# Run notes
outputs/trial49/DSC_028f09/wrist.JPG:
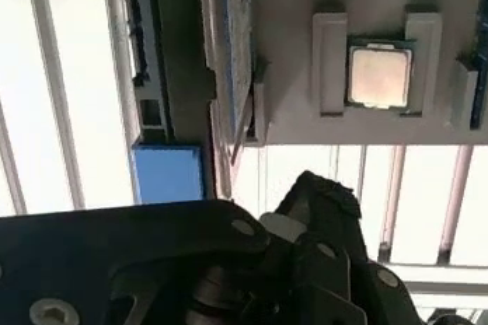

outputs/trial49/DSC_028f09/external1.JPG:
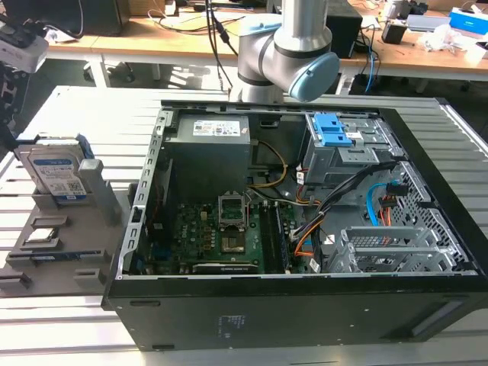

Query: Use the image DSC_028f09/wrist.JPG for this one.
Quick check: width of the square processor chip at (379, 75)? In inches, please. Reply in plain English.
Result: It's about 1.2 inches across.
